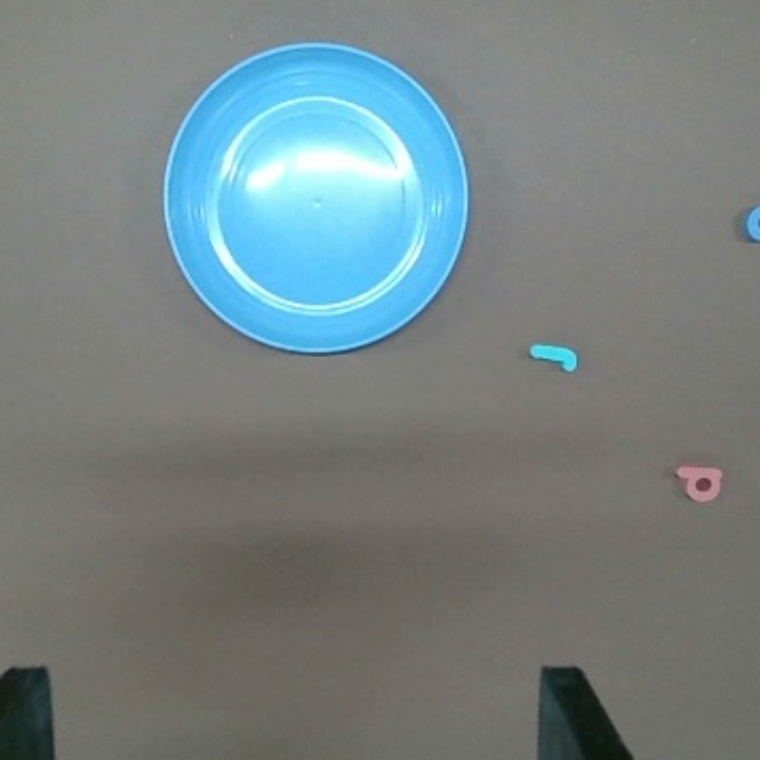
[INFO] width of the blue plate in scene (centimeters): 20
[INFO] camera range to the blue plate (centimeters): 55
